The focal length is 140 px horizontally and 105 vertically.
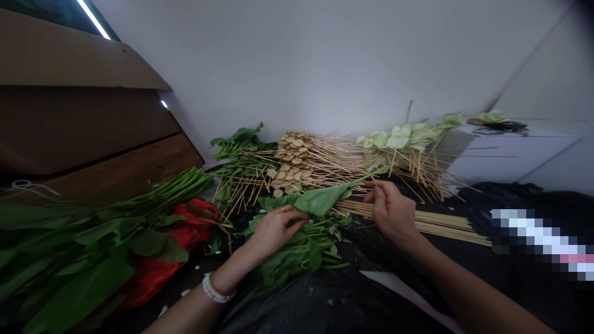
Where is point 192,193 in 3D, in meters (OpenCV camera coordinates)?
(-0.329, 0.097, 0.433)

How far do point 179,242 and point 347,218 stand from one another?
370mm

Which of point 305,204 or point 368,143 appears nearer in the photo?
point 305,204

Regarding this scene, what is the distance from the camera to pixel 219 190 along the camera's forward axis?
1.424ft

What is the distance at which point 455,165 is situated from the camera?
15.61 inches

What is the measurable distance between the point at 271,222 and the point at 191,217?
222 mm

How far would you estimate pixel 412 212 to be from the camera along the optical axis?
21.6 cm

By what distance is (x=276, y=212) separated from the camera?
281 mm

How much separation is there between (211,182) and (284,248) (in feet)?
1.18

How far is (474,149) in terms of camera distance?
1.178 ft

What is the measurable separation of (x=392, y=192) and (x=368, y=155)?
1.298ft

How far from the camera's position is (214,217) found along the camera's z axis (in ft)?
1.16

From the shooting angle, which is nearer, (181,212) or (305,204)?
(305,204)

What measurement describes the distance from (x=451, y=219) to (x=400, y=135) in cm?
32.4

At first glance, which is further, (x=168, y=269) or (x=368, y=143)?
(x=368, y=143)

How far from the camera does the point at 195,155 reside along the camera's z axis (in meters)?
0.63

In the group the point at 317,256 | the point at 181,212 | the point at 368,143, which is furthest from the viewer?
the point at 368,143

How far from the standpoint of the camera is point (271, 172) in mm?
430

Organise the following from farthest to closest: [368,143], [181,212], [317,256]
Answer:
[368,143] > [181,212] > [317,256]

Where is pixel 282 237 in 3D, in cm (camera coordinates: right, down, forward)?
(-3.4, 15.6, 25.2)

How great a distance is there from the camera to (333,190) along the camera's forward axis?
0.24 metres

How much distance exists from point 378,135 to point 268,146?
1.326ft

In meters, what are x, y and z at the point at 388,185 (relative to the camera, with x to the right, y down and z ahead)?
(0.140, 0.036, 0.235)
